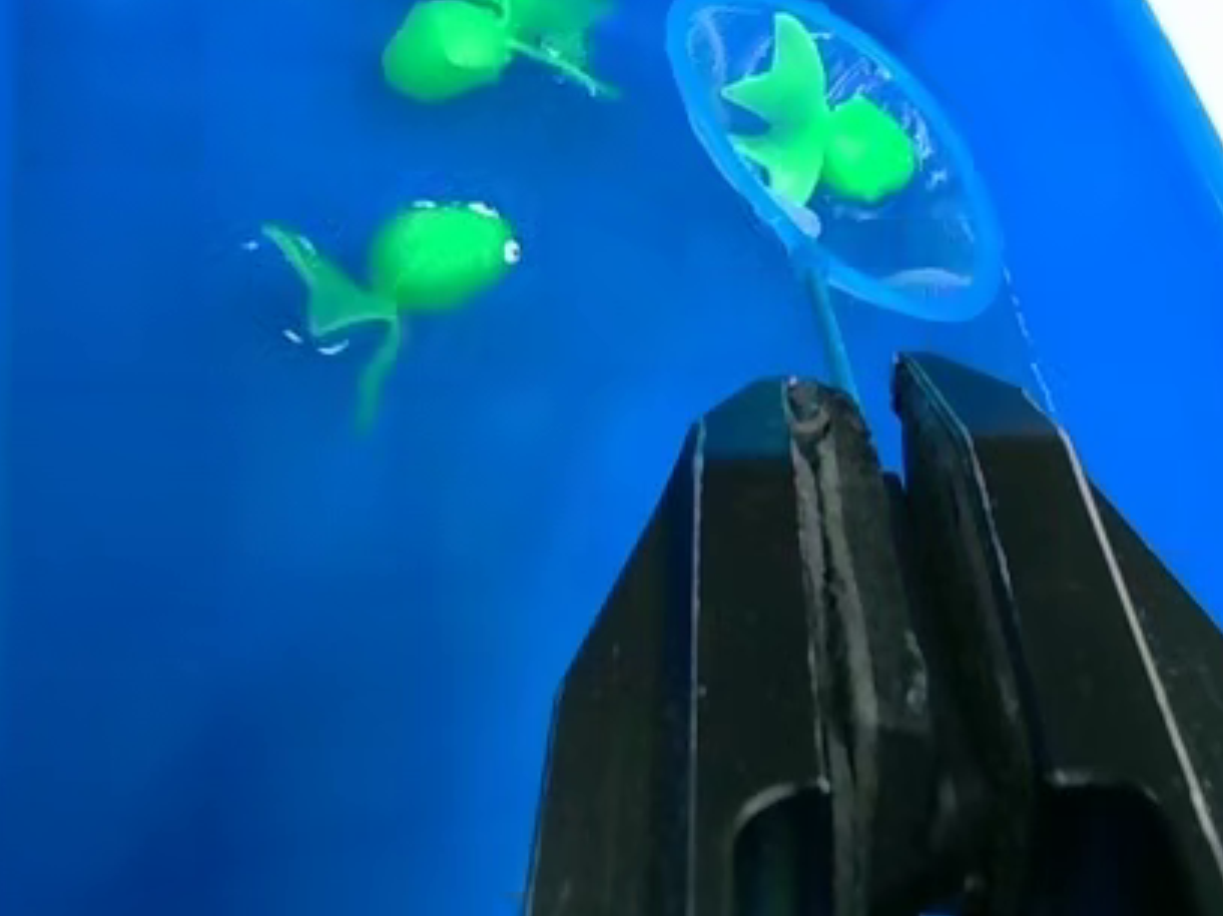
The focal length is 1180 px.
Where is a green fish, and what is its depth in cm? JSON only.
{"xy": [437, 256], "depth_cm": 17.6}
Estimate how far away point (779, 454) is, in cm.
7.3
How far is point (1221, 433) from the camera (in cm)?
19.4
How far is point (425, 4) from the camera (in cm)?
19.3
